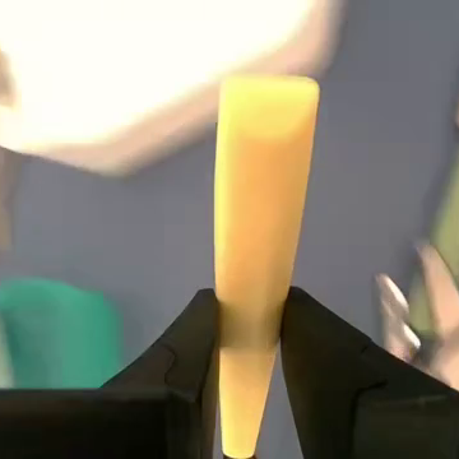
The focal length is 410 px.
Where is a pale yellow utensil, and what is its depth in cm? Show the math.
Pixel: (262, 242)
Opposite edges: (214, 263), (293, 269)
Size in the image = √((293 - 214)² + (269 - 263)²) = 79 px
Actual size ≈ 1.8 cm
Depth = focal length · actual size / size in the image = 410 · 1.8 / 79 = 9.3 cm
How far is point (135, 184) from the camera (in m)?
0.275
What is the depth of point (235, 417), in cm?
11.9
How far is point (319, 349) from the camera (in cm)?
7.3
